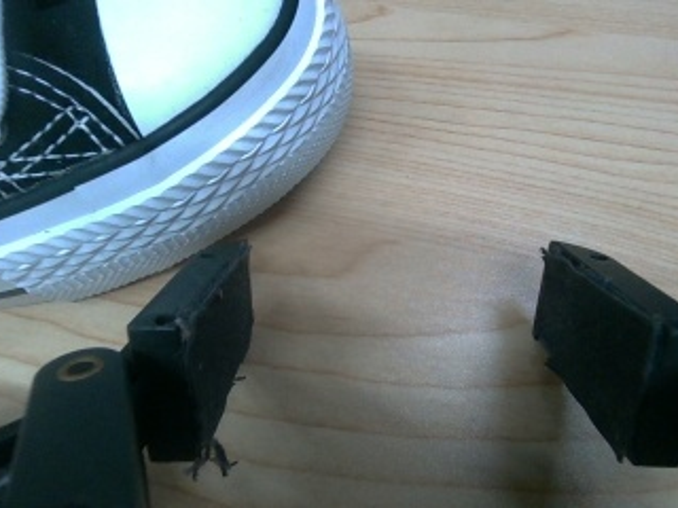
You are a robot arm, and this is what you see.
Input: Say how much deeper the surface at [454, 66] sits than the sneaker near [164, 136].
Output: 66mm
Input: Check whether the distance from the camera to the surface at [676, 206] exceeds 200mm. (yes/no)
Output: no
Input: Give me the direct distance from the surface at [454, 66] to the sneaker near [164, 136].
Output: 104mm
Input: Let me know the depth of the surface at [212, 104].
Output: 85mm
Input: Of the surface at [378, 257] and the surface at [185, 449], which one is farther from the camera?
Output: the surface at [378, 257]
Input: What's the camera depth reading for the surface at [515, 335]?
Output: 104mm
